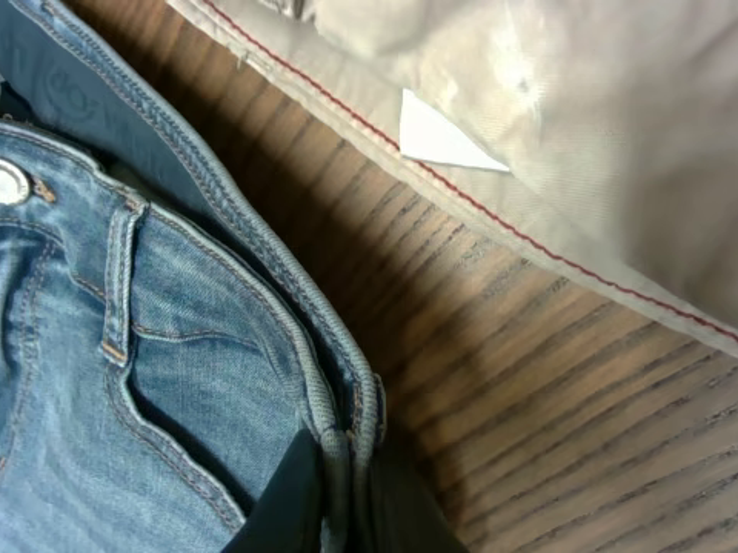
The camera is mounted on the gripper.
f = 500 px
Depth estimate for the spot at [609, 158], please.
~2.9 inches.

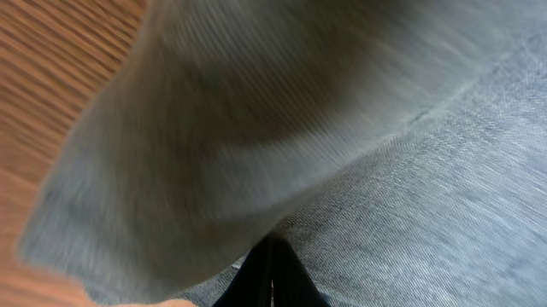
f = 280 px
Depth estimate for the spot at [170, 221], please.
~3.9 inches.

